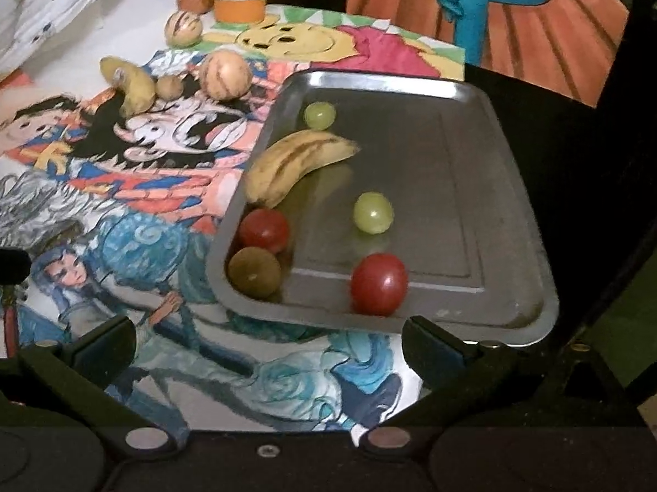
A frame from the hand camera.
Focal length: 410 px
[request] Which is nearer to bumping into the bottom border of the picture: the brown round fruit at x=254, y=271 or the small banana at x=297, y=165?
[reply] the brown round fruit
[request] To slide the metal tray at x=457, y=171 away from the centre of the photo, which side of it should you push on, left or right?
[reply] left
[request] If the camera turned away from the metal tray at x=457, y=171 by mistake, from which edge of the view would the metal tray at x=457, y=171 leave, right or left?
[reply] right
